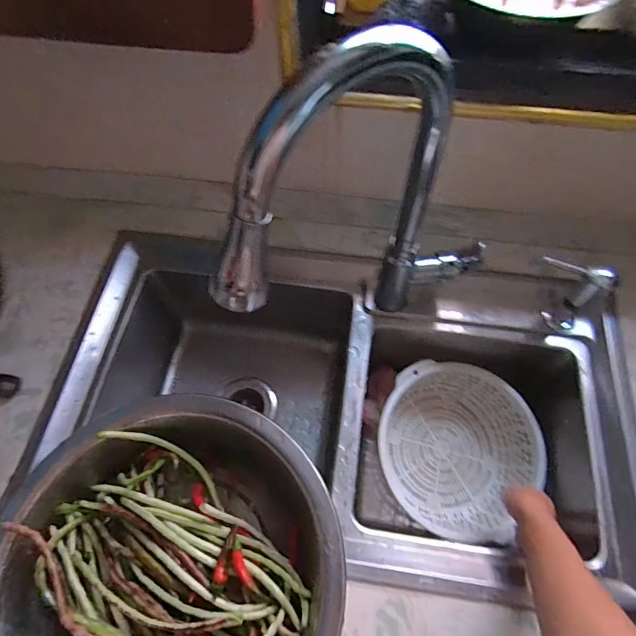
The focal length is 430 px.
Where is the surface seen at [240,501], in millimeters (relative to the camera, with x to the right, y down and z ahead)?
(-87, 206, 480)

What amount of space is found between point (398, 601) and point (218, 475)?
0.237 meters

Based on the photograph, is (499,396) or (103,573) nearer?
(103,573)

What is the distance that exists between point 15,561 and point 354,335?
0.443 m

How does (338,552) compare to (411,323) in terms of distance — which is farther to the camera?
(411,323)

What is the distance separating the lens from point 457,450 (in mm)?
693

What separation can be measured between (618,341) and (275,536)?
0.517 meters

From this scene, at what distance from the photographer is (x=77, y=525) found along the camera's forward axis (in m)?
0.437

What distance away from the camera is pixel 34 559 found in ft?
1.335

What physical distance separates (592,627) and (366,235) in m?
0.517

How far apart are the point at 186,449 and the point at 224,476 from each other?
5.3 centimetres

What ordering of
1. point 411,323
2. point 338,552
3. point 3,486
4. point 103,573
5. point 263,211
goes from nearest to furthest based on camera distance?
point 263,211, point 338,552, point 103,573, point 3,486, point 411,323

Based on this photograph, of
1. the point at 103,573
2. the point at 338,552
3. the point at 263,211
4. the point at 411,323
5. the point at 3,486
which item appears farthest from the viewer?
the point at 411,323

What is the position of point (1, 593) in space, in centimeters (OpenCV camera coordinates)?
(-28.4, 24.7, 38.4)

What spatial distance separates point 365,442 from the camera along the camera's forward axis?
69.5cm

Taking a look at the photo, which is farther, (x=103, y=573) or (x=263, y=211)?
(x=103, y=573)

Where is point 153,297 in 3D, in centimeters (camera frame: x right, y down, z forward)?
(-25.6, -3.2, 66.4)

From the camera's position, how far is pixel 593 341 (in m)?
0.600

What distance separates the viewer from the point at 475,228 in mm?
627

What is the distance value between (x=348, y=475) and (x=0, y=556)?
359mm

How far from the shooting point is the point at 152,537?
0.431 meters

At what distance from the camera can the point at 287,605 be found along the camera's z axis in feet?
1.344

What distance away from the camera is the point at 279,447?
434mm
